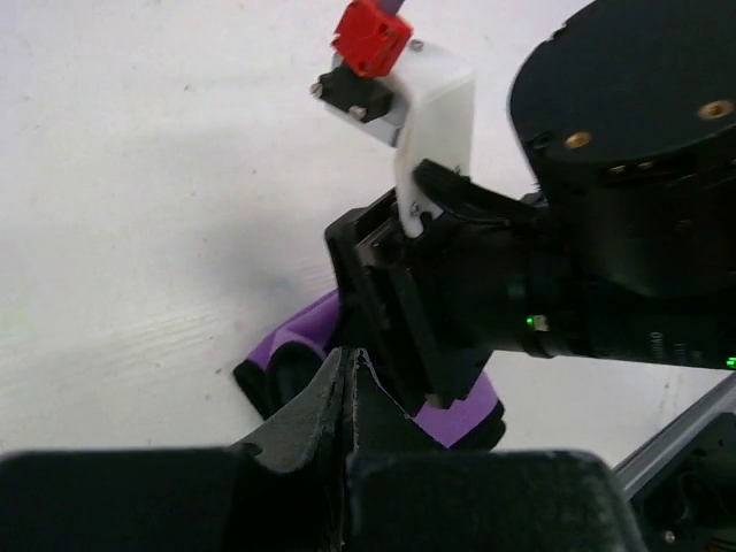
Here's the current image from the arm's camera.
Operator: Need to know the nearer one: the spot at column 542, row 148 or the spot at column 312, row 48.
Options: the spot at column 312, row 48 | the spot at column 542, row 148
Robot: the spot at column 542, row 148
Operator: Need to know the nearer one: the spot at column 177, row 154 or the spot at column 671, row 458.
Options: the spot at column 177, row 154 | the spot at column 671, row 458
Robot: the spot at column 177, row 154
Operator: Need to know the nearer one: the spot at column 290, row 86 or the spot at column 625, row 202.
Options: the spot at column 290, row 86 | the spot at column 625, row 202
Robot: the spot at column 625, row 202
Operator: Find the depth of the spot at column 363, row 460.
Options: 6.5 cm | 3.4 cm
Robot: 3.4 cm
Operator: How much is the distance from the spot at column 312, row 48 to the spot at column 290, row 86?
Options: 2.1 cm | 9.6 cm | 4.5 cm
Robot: 4.5 cm
